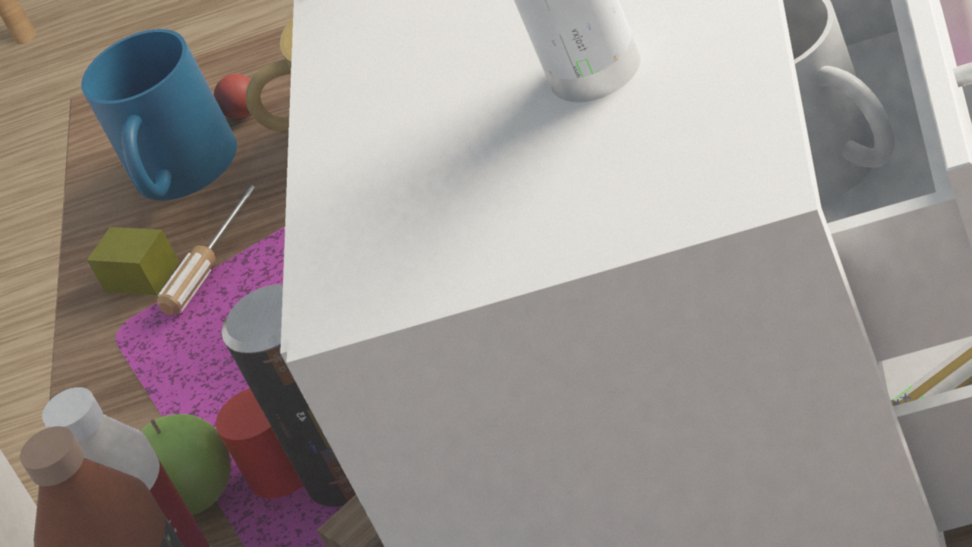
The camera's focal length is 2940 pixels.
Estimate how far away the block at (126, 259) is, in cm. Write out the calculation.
Physical size ≈ 5.7 cm
Edges: (88, 257), (178, 263)
Size in the image = √((178 - 88)² + (263 - 257)²) = 90 px
Distance from the camera = focal length · physical size / size in the image = 2940 · 5.7 / 90 = 186.2 cm
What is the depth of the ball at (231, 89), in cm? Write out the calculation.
Physical size ≈ 2.9 cm
Edges: (231, 117), (232, 74)
Size in the image = √((232 - 231)² + (117 - 74)²) = 43 px
Distance from the camera = focal length · physical size / size in the image = 2940 · 2.9 / 43 = 198.3 cm
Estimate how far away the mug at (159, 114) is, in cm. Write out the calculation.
Physical size ≈ 11.4 cm
Edges: (119, 40), (200, 189)
Size in the image = √((200 - 119)² + (189 - 40)²) = 170 px
Distance from the camera = focal length · physical size / size in the image = 2940 · 11.4 / 170 = 197.2 cm
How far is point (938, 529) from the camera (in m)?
1.484
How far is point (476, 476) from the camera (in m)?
1.414
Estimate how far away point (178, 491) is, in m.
1.645
